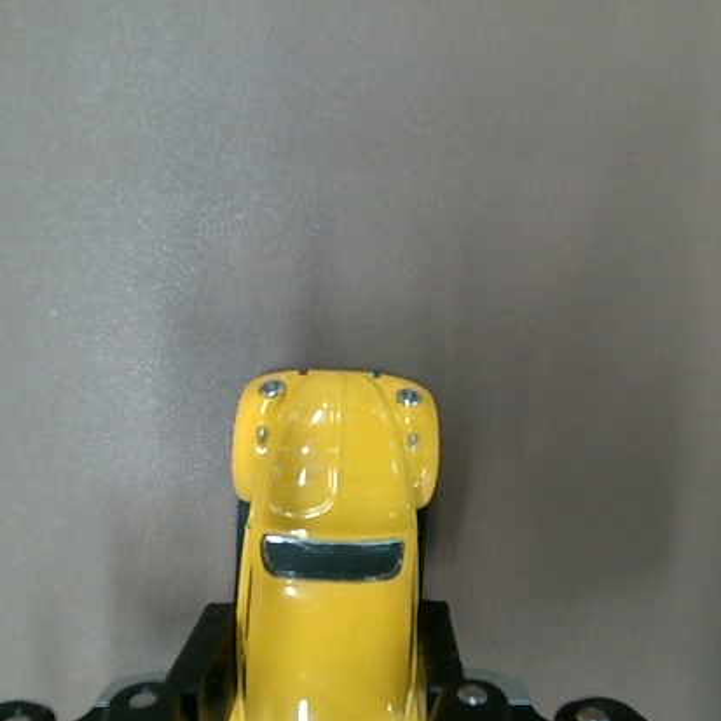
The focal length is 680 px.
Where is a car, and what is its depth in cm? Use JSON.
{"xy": [336, 446], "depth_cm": 13.9}
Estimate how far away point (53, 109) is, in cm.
15.6
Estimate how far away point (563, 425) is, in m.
0.171
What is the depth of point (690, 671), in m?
0.178
